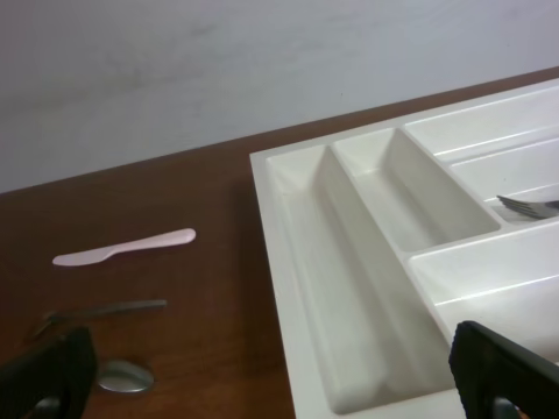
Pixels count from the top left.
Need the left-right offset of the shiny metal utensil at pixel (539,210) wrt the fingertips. My estimate is 0.239 m right.
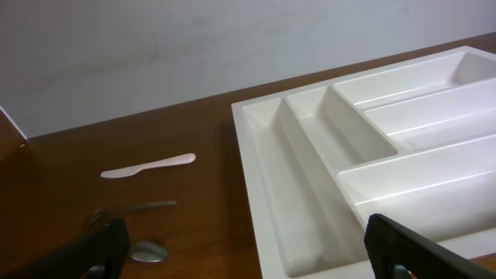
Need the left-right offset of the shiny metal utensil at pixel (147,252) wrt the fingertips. My estimate is 0.113 m left.
